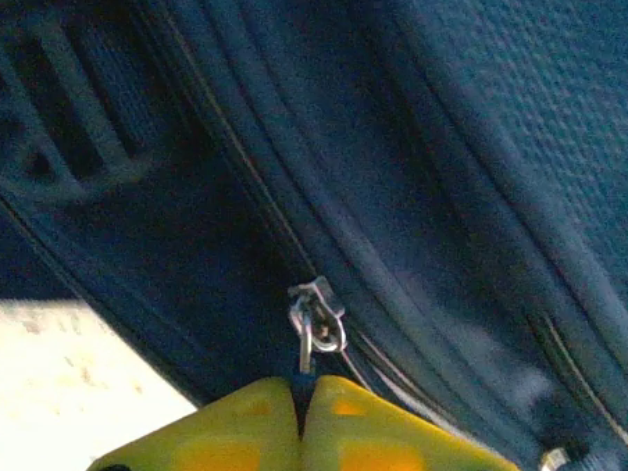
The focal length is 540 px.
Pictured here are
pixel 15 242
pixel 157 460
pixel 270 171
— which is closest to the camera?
pixel 157 460

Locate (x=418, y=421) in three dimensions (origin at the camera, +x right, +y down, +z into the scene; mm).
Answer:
(15, 26, 77)

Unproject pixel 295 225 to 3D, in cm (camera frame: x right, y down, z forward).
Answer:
(-0.3, -0.2, 8.9)

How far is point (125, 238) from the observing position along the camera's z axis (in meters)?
0.095

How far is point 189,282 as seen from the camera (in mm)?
99

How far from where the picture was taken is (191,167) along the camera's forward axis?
0.307 ft

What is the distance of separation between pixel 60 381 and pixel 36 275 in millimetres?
27

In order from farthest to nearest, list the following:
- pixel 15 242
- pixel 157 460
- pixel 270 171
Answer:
pixel 15 242
pixel 270 171
pixel 157 460

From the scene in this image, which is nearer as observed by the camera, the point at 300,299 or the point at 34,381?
the point at 300,299

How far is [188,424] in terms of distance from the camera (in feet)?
0.245

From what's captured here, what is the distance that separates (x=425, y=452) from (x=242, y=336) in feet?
0.138

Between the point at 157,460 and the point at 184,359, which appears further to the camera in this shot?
the point at 184,359

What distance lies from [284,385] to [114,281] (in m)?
0.035

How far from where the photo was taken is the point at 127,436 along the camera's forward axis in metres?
0.139

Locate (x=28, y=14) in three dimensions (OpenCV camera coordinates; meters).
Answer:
(-0.046, -0.036, 0.084)

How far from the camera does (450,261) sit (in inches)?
3.77

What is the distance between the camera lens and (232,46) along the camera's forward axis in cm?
8.0

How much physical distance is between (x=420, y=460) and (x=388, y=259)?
0.111 ft

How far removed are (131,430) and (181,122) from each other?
0.088 m

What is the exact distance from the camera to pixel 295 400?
0.083m

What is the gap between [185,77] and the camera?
0.275ft

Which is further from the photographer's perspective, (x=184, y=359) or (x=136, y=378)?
(x=136, y=378)

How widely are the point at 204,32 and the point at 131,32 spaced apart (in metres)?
0.015
